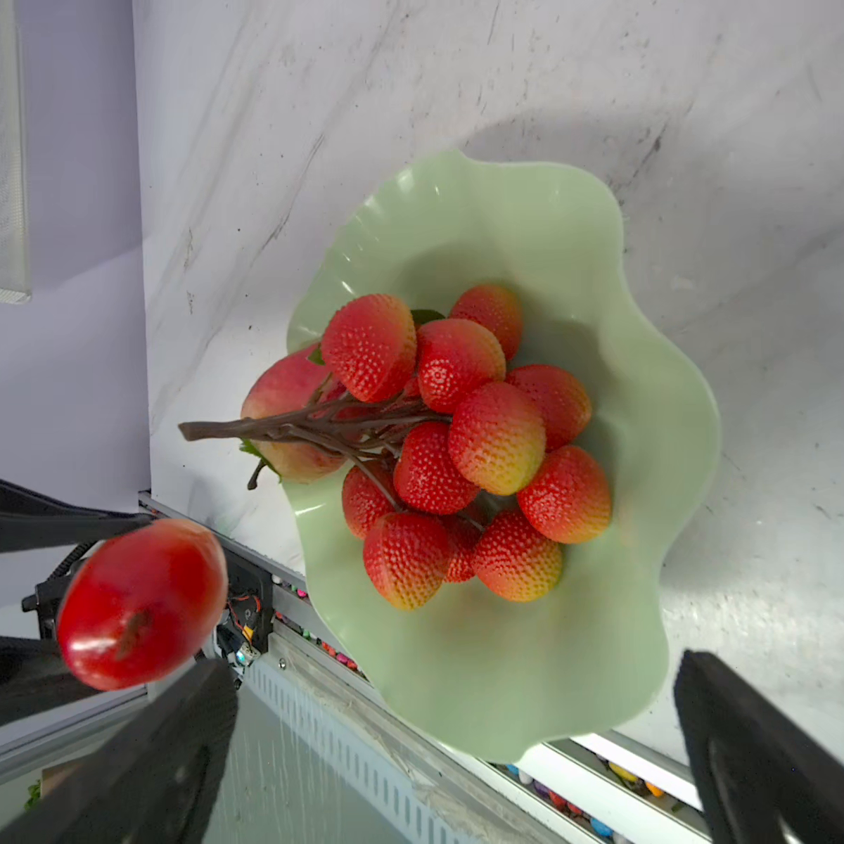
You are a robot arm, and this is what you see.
**To point the jaws dead-on at the strawberry at (369, 349), how much should they move horizontally and vertically in the tool frame?
A) 0.027 m right; 0.027 m up
B) 0.027 m left; 0.027 m down
C) 0.027 m right; 0.027 m down
D) 0.027 m left; 0.027 m up**
D

**Do you need to move left to be aligned with the red-yellow mango at (288, 387)?
A) No
B) Yes**
B

**how far ahead of the gripper tips is the strawberry at (369, 349) along its axis
A) 0.103 m
B) 0.190 m**
A

**In this wrist-cam shot, is the pale green fruit bowl at (514, 672) on the left or the right side of the fingers?
A) right
B) left**
A

**How far past the fingertips, in the pointing direction, is the pale green fruit bowl at (514, 672)?
A) 0.014 m
B) 0.030 m
C) 0.064 m**
C

**How far forward is the red-yellow mango at (288, 387), measured from the fingertips along where the gripper points?
A) 0.087 m
B) 0.256 m
C) 0.051 m
D) 0.149 m**
D

